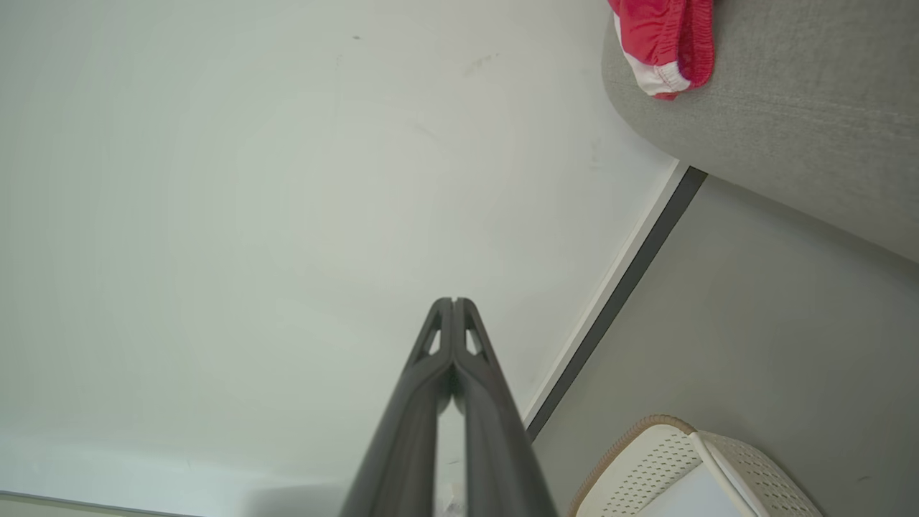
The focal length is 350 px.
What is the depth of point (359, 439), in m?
0.86
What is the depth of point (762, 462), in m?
0.37
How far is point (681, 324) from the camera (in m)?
0.58
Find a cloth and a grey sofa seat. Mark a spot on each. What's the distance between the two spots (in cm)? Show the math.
Cloth: at (662, 26), depth ≈ 22.1 cm
Grey sofa seat: at (795, 126), depth ≈ 17.9 cm
Gap in the image plane ≈ 9.7 cm
Depth gap = 22.1 − 17.9 = 4.2 cm
Total distance = √(gap in the image plane² + depth gap²) = √(9.7² + 4.2²) = 10.6 cm
